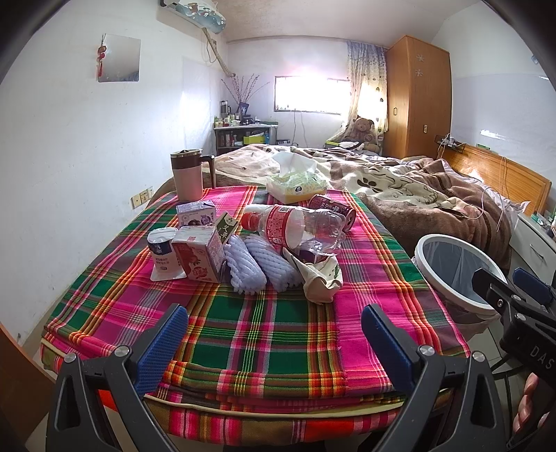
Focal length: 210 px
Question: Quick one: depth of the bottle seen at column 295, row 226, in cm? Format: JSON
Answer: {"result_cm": 27.7}

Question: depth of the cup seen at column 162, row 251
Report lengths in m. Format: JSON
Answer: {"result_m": 0.256}

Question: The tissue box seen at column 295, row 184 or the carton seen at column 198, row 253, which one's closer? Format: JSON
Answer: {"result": "carton"}

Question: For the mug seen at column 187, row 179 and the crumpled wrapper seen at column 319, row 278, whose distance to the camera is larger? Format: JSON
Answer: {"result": "mug"}

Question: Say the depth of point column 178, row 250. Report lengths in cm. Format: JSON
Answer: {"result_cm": 24.5}

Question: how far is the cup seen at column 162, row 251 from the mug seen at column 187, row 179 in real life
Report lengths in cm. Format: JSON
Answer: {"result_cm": 30.9}

